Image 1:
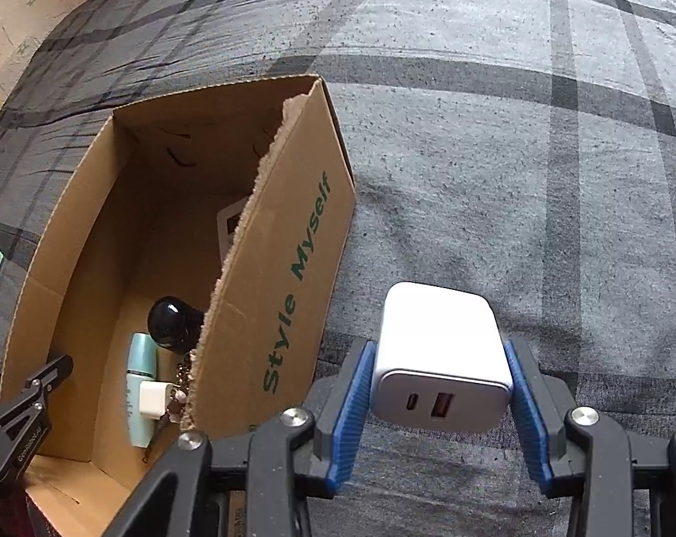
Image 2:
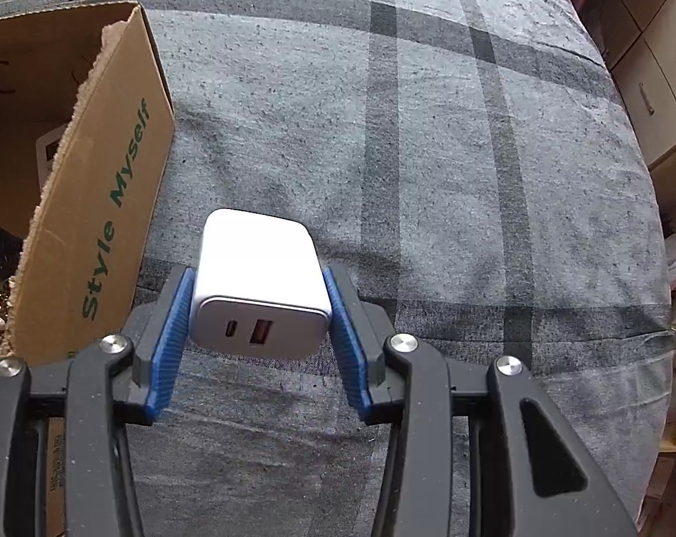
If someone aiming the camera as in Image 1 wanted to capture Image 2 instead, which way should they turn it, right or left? right
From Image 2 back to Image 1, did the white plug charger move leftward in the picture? no
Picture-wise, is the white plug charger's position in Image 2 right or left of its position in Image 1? left
